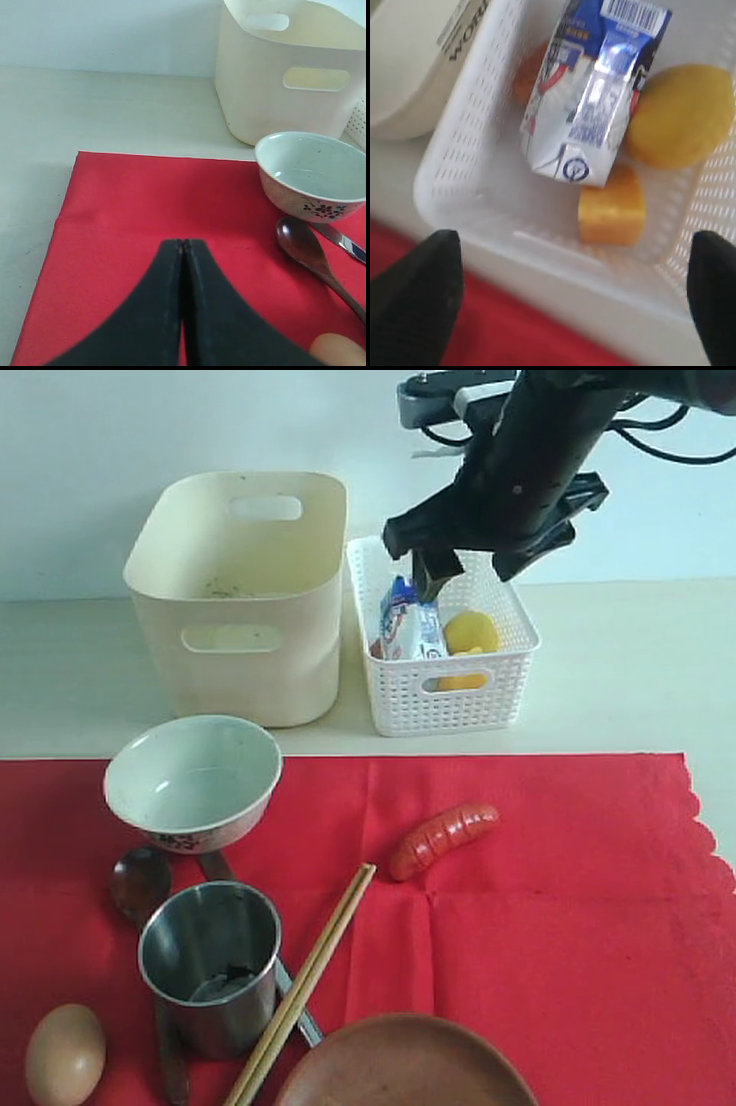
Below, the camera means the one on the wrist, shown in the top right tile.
TCP correction for the lemon at (680, 116): 56 mm right, 8 mm up.
finger alignment to the milk carton at (593, 82): 9 mm right, 29 mm up.
L/R offset from the jaws to the orange block at (611, 206): 18 mm right.
sensor-to-orange block at (611, 206) distance: 213 mm.
the milk carton at (593, 82) approach depth from fingertips: 104 mm.
